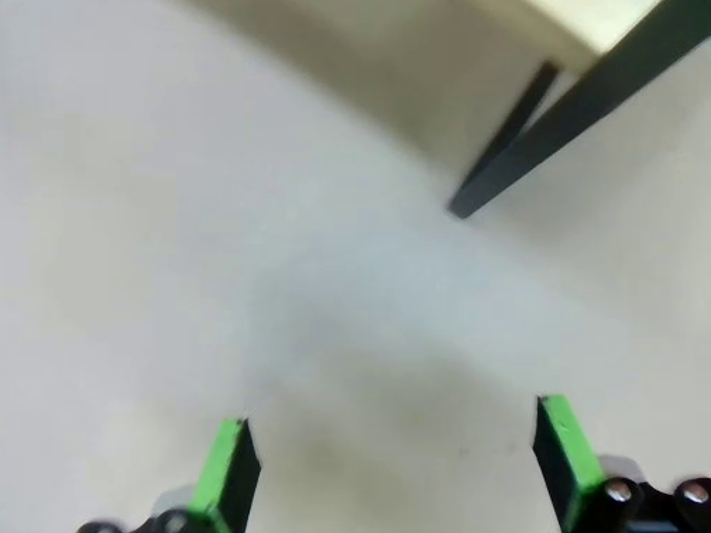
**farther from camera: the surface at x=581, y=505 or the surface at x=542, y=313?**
the surface at x=542, y=313

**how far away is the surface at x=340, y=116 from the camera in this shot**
about 26.3 centimeters

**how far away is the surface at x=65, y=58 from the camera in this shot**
about 26.0 centimeters

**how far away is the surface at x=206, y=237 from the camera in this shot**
about 25.5 centimeters

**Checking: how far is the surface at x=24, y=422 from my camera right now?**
about 24.2 centimeters

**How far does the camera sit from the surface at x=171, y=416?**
about 24.7 centimeters

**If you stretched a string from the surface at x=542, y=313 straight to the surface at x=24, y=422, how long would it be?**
about 30.0 centimeters

